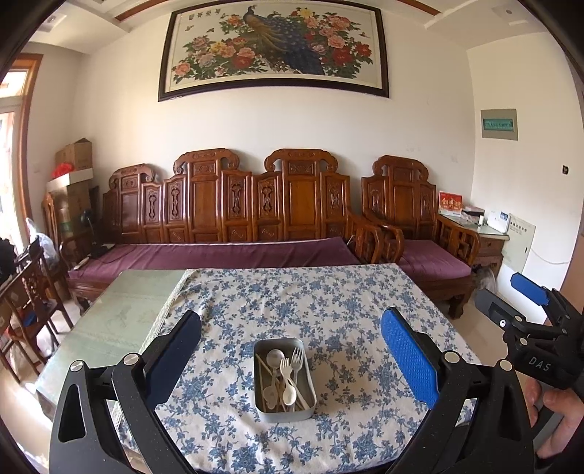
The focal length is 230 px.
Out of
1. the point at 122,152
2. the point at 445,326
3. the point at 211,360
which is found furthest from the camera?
the point at 122,152

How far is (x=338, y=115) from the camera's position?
56.35 inches

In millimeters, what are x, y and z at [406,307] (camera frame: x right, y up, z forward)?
(413, -215, 711)

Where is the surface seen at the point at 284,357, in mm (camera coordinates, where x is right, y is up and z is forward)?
(-17, -264, 498)

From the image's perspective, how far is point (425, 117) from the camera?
142.0 centimetres

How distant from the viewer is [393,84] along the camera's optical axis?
131.6 centimetres

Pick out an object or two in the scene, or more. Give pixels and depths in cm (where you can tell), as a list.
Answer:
- grey metal tin (307,414): 35.6 cm
- floral tablecloth (329,303): 75.6 cm
- glass-topped table (110,321)
- carved wooden sofa (226,204): 154.6 cm

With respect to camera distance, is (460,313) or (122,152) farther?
(122,152)

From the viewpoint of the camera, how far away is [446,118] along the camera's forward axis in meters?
1.410

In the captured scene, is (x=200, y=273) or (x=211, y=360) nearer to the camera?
(x=211, y=360)

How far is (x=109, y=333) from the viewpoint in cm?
52.7

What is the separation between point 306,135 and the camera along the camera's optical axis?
1485 millimetres

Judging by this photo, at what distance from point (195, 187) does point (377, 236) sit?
1.281 m

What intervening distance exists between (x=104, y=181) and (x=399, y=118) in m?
2.610

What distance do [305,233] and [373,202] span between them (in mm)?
574

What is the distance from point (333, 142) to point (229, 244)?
1.058m

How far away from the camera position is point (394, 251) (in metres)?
1.157

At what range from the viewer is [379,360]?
51.1cm
